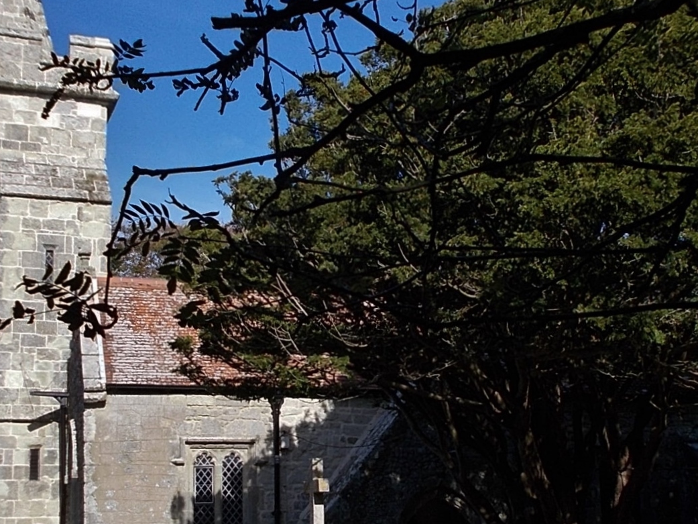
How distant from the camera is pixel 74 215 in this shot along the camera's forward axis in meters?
23.9

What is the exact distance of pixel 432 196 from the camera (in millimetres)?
3349

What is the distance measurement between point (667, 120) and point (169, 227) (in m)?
7.68

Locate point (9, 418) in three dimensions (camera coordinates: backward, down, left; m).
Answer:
(-22.20, 3.32, 7.15)

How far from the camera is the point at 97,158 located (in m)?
24.8

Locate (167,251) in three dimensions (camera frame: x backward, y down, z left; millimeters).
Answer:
(-3969, -35, 681)

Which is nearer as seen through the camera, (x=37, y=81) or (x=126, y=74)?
(x=126, y=74)

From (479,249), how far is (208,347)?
931cm

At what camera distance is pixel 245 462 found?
68.2ft

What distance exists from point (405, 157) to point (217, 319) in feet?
9.83

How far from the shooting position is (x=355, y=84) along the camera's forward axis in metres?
9.21

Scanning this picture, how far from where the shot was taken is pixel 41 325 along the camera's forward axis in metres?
23.2

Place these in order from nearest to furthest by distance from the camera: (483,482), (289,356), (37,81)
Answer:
(289,356), (483,482), (37,81)

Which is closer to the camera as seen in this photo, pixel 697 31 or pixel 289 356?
pixel 697 31

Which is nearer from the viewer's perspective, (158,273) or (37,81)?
(158,273)

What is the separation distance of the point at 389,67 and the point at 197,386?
7.93 meters

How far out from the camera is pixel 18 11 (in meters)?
25.1

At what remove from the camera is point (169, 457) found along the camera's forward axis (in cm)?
2021

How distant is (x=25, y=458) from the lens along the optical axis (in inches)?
872

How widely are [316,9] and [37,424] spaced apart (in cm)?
2093

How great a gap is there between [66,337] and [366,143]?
2019cm

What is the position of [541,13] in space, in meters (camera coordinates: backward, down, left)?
(-10.67, -2.49, -1.94)

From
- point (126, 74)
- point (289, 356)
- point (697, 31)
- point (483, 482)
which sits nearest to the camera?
point (126, 74)
